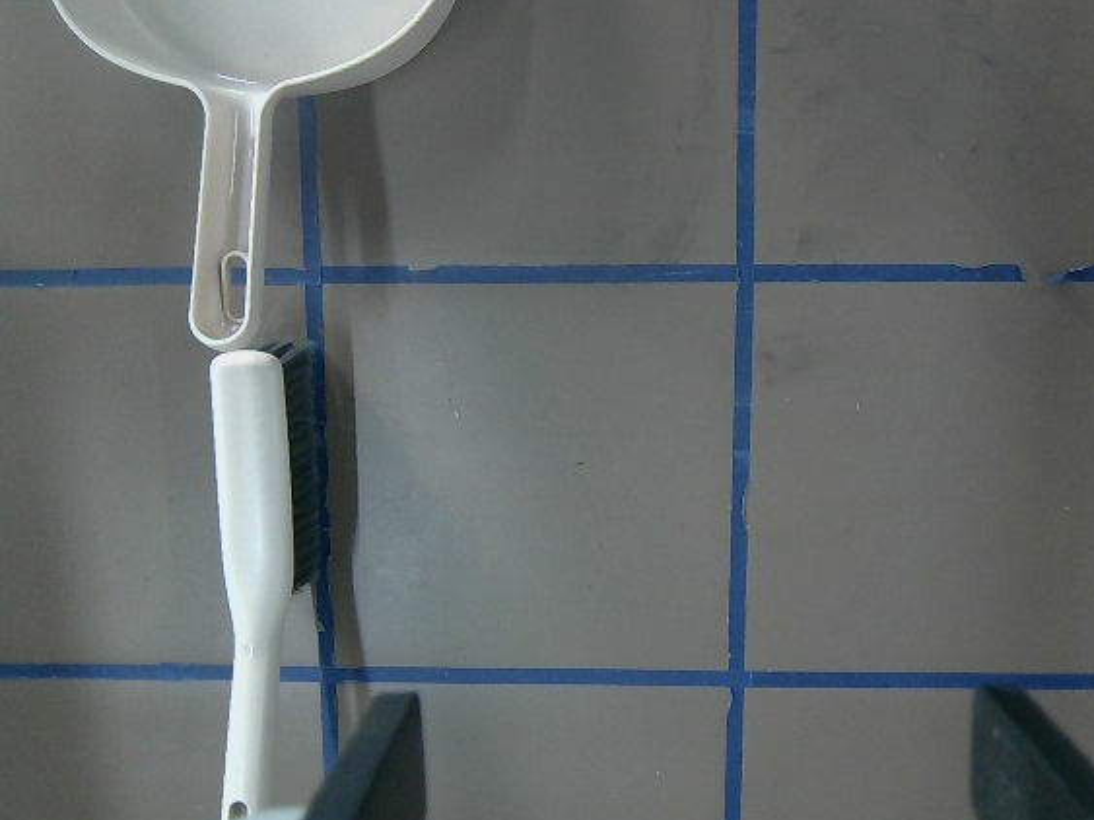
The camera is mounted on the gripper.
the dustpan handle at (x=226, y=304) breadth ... 3.5 cm
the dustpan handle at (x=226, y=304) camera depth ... 47.5 cm
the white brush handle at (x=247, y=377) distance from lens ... 46.1 cm
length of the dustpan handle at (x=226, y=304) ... 13.1 cm
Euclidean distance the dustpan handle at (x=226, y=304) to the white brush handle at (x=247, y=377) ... 4.5 cm
